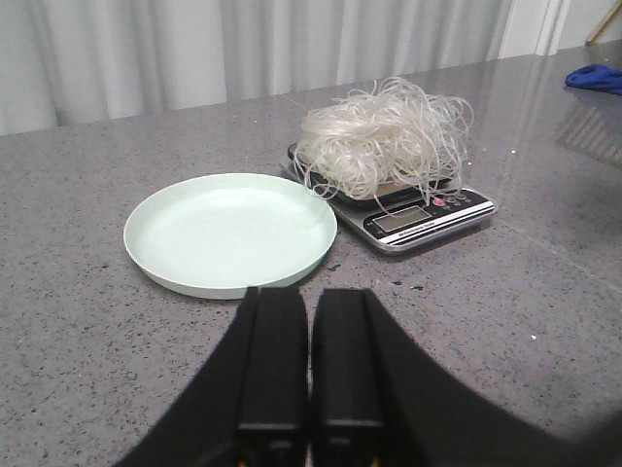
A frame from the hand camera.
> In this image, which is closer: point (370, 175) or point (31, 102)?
point (370, 175)
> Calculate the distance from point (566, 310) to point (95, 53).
62.7 cm
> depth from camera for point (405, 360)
8.2 cm
